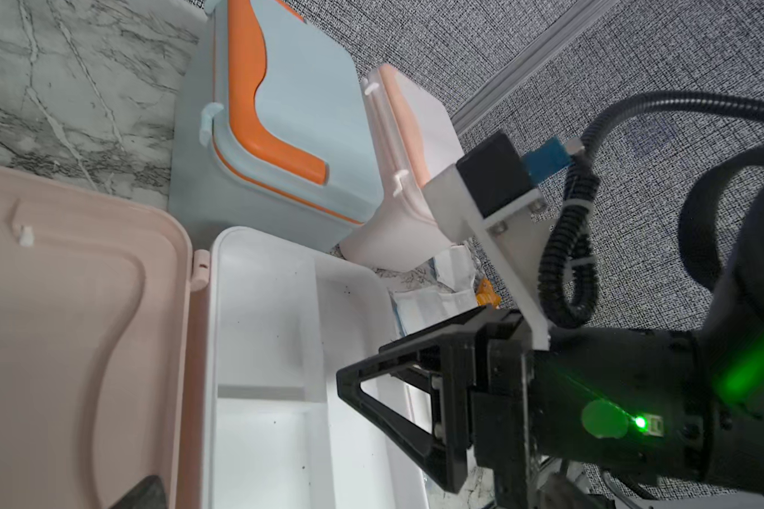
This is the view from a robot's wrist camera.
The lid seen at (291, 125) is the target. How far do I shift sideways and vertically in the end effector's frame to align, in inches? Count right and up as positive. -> [-1.6, 2.2]
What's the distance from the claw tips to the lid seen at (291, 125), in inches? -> 10.0
